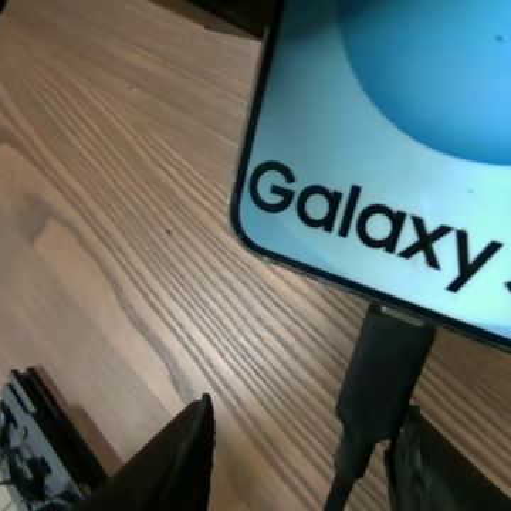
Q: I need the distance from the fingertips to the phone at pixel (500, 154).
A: about 6.4 centimetres
